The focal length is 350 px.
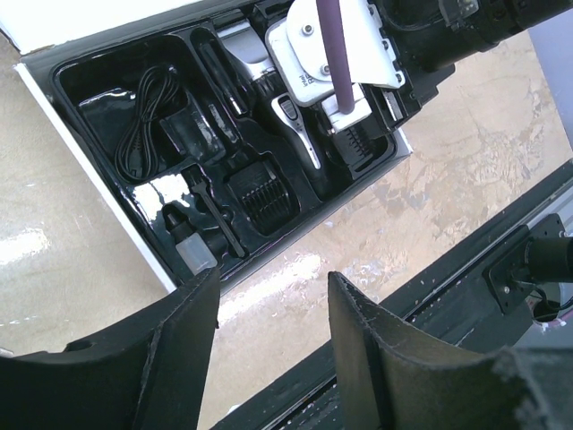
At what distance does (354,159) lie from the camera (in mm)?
348

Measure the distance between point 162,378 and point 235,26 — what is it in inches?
12.64

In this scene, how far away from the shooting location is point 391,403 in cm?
6.0

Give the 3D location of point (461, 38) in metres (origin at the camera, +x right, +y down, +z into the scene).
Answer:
(0.093, -0.099, 0.190)

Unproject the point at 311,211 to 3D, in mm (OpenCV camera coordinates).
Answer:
(17, -5, 311)

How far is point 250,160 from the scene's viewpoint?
0.30m

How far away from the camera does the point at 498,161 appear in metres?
0.52

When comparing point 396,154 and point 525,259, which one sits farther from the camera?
point 525,259

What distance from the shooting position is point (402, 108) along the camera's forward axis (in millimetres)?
209

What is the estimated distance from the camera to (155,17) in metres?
0.27

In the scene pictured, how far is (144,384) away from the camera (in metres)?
0.07

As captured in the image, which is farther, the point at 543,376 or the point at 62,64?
the point at 62,64

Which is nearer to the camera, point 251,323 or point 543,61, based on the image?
point 251,323

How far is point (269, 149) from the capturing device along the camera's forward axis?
30.5cm

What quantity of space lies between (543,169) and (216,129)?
1.796ft

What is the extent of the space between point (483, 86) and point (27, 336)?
62.8 centimetres

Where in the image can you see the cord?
(148, 117)

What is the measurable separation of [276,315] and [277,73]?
23.0cm
